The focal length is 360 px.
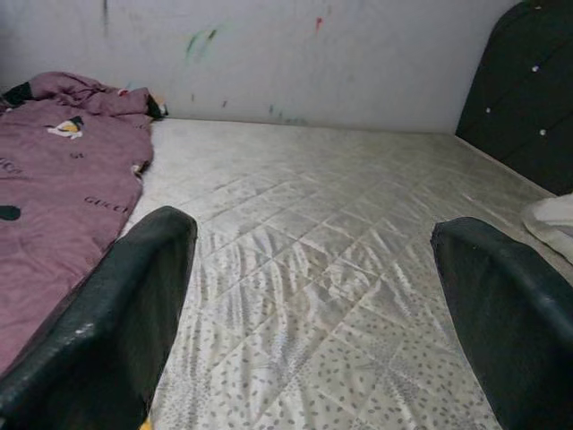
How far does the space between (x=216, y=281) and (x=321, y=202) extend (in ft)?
1.303

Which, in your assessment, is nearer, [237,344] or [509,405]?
[509,405]

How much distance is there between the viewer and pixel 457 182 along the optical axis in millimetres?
1172

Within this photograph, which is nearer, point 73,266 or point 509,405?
point 509,405

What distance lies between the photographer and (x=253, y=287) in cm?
64.6

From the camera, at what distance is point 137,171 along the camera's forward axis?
92.0cm

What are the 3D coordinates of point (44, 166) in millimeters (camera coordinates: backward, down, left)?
(-877, -108, 591)

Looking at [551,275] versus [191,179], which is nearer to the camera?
[551,275]

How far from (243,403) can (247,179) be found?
0.636 metres

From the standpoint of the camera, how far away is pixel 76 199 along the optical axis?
781 mm

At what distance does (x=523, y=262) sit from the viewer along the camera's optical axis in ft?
0.235

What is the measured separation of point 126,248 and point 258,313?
0.549m

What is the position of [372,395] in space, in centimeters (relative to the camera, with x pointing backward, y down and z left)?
(-49.3, 25.2, -11.6)

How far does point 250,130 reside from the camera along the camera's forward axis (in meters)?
1.349

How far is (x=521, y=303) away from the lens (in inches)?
2.66

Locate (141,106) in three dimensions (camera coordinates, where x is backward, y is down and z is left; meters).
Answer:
(-1.214, -0.350, 0.489)

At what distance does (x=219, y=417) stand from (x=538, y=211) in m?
0.885

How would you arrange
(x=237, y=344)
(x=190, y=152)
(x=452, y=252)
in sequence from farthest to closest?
1. (x=190, y=152)
2. (x=237, y=344)
3. (x=452, y=252)

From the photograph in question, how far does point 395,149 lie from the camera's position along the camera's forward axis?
1.365 metres

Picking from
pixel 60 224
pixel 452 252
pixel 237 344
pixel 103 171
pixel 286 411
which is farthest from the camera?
pixel 103 171

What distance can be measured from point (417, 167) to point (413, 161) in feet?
0.173

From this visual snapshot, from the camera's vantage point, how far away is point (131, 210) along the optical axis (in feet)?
2.632

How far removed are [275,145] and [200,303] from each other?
29.84 inches
